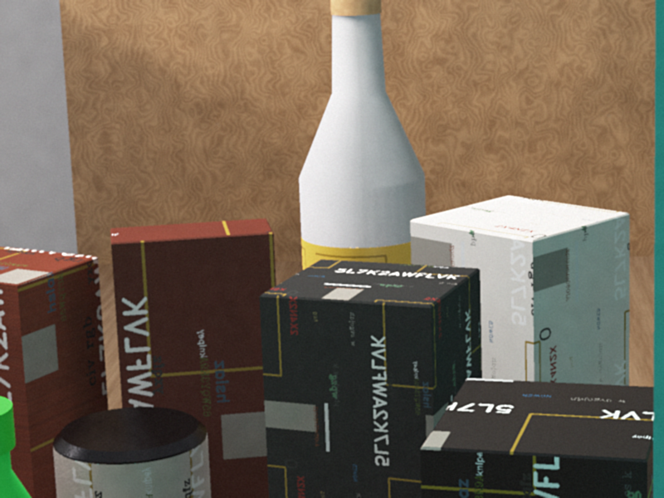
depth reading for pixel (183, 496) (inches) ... 32
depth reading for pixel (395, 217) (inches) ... 40
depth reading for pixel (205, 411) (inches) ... 37
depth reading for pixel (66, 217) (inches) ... 156
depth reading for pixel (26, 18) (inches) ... 150
